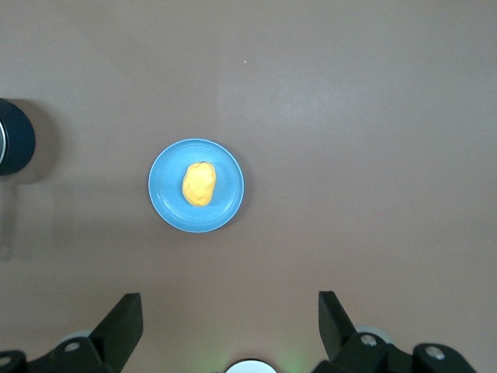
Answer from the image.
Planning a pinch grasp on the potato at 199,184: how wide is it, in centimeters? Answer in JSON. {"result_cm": 6.5}
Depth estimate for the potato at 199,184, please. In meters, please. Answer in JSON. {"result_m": 0.596}
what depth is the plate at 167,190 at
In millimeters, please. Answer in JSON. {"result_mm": 638}
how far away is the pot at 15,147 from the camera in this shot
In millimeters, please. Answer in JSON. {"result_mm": 567}
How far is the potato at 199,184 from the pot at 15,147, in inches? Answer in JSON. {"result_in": 14.0}
